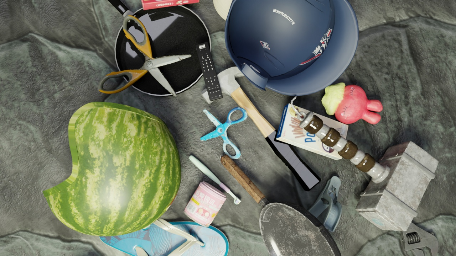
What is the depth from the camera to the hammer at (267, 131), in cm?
73.8
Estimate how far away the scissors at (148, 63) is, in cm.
74.5
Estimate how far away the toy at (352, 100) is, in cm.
73.2
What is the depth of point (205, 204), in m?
0.673
